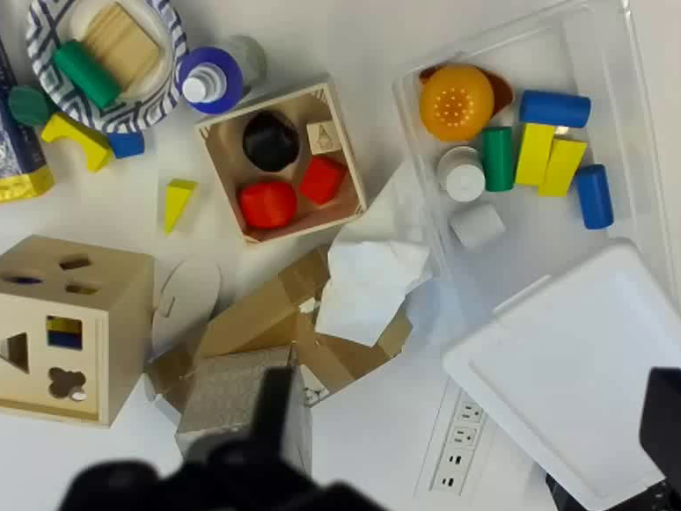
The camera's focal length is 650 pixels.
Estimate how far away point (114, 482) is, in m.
0.105
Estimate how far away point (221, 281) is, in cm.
74.0
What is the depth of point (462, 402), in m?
0.816
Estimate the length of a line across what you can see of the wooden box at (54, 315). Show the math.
True size: about 19.1 cm
Edges: (40, 416), (66, 241)
Size in pixels = sqrt((66 - 40)^2 + (416 - 241)^2) = 177 px
